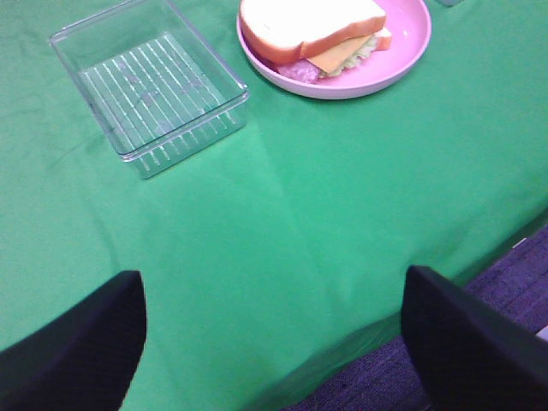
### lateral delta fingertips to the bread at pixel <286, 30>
right by 1.9 cm

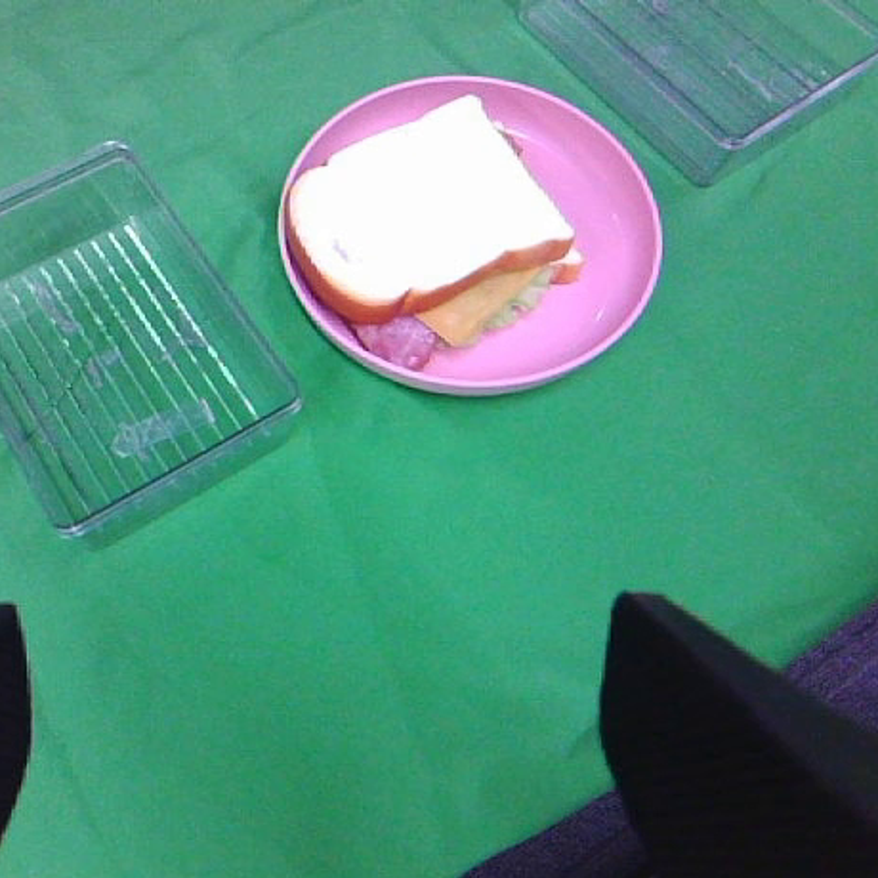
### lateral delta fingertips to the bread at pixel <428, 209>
right by 6.6 cm

